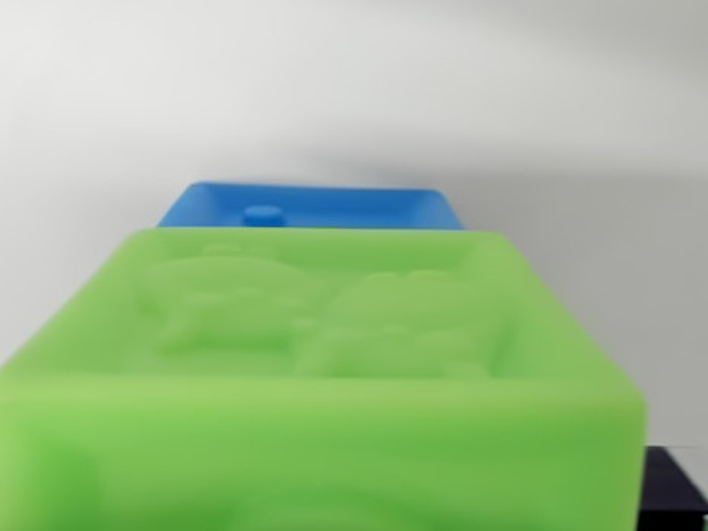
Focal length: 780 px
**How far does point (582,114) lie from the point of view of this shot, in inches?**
approximately 6.3 inches

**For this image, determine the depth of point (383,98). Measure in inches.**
approximately 6.2 inches

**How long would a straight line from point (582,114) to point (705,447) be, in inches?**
approximately 3.3 inches

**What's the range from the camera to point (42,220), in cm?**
approximately 16.3 centimeters

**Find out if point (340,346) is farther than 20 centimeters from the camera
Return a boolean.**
false

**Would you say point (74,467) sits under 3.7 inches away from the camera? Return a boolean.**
true

